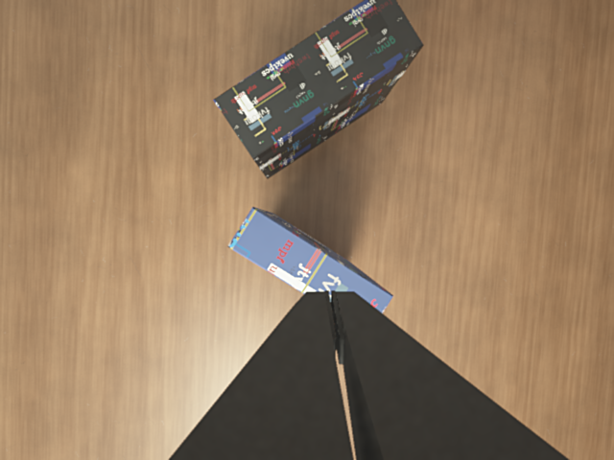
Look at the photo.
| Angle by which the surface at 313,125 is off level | 90 deg |
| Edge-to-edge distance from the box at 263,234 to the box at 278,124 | 3.2 cm |
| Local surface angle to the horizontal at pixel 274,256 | 0 deg |
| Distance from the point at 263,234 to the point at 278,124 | 7.5 cm |
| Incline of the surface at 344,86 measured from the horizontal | 0 deg |
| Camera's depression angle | 87 deg |
